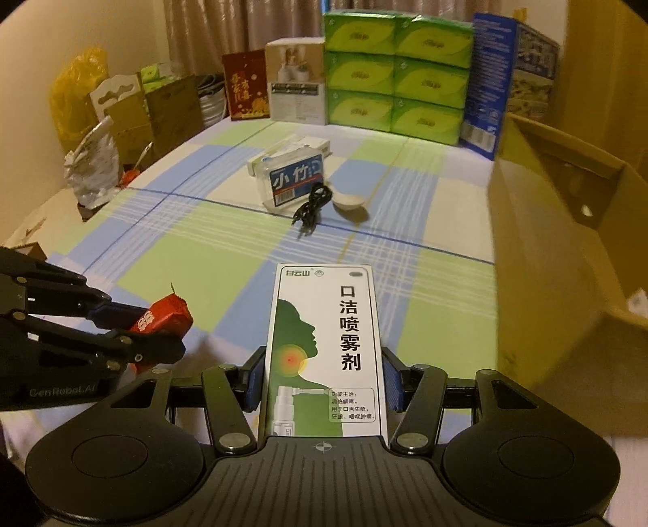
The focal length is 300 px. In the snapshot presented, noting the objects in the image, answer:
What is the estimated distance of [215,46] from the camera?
1252 mm

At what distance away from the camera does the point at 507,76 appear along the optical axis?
1.108 ft

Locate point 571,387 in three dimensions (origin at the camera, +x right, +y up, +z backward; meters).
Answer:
(0.138, -0.059, -0.117)

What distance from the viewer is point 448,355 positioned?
21.7 cm

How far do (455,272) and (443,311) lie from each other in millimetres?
53

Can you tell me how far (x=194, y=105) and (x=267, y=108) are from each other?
2.798ft

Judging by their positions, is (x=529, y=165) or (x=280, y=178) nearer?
(x=529, y=165)

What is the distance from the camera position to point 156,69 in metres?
0.970

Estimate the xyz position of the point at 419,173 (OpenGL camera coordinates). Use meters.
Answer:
(0.143, 0.156, -0.412)

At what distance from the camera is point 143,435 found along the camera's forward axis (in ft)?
0.170

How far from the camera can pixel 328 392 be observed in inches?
4.39

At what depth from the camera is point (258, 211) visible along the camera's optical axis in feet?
1.162

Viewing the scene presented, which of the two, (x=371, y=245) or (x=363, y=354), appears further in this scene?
(x=371, y=245)

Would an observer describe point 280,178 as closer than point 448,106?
Yes

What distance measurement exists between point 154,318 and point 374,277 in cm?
18.9

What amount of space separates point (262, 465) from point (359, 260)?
0.831ft

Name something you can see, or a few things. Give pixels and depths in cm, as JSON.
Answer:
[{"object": "spray box", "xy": [324, 349], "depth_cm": 12.4}, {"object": "carton", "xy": [559, 243], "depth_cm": 13.3}]

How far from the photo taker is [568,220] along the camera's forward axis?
0.405 feet
